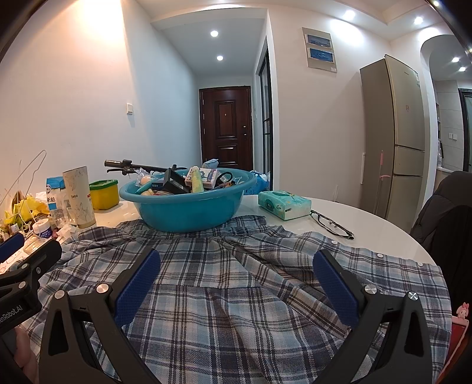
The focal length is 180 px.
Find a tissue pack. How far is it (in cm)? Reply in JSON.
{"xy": [285, 205], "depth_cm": 40.3}
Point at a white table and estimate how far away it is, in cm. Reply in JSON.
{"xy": [369, 219], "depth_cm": 38.2}
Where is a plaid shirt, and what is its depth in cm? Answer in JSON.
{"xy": [236, 284], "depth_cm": 22.0}
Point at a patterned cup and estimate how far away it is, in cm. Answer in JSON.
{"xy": [79, 196], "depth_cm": 35.3}
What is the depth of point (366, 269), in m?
0.213
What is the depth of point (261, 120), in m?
2.991
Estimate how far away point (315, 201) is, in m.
0.522
